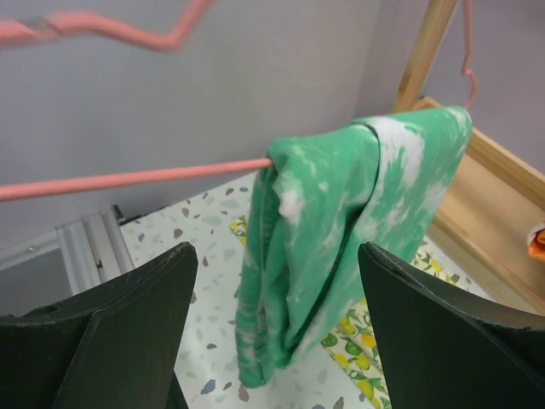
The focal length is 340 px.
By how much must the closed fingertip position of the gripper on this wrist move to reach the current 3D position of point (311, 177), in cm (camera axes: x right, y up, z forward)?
(1.6, 3.2, 0.4)

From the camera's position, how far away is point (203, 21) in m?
0.43

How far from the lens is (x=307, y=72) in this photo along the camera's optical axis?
1.928ft

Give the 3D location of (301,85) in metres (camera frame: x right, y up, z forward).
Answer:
(0.040, 0.223, 0.600)

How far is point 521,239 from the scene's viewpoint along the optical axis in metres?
0.56

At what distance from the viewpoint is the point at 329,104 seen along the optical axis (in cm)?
67.2

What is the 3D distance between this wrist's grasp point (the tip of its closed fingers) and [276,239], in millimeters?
32

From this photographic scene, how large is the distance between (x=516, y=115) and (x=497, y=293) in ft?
1.24

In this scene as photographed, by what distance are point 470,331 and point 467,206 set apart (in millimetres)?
615

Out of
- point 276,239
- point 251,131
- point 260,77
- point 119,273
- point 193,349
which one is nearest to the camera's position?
point 276,239

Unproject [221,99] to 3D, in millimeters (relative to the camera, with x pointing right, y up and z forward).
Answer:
(-92, 176, 533)

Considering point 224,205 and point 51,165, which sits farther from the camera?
point 224,205

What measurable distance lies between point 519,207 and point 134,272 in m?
0.69

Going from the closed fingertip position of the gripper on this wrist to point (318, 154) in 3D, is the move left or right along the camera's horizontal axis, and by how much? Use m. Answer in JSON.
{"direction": "right", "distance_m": 0.020}

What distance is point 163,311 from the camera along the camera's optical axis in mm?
109

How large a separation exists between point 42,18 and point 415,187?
406 mm

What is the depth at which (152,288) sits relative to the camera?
0.322 feet

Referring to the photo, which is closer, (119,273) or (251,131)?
(119,273)

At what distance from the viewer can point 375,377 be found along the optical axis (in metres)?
0.42

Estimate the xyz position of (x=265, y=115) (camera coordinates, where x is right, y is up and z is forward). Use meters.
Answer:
(-0.025, 0.170, 0.606)

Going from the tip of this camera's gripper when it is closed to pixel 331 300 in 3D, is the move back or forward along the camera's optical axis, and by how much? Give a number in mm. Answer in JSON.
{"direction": "forward", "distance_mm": 103}

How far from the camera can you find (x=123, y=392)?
0.08m

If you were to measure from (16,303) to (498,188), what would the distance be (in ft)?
2.69

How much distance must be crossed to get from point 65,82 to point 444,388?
1.577 feet

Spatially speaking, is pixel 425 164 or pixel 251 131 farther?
pixel 251 131

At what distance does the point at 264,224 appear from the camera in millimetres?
182

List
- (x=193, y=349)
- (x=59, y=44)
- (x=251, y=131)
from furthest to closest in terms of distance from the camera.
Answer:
(x=251, y=131) → (x=193, y=349) → (x=59, y=44)
